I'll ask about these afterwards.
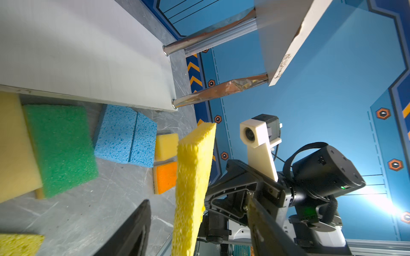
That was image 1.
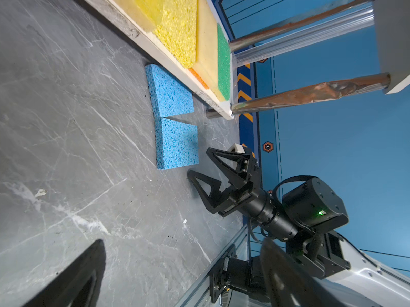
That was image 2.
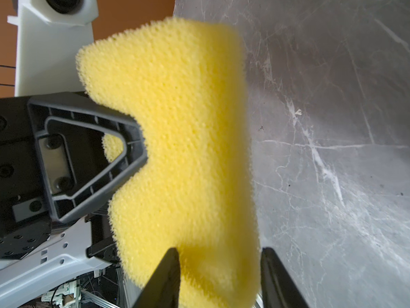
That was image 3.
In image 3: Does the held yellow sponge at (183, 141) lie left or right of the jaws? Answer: left
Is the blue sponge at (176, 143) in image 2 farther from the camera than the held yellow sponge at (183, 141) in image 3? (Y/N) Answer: Y
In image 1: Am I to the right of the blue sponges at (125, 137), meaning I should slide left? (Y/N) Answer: Y
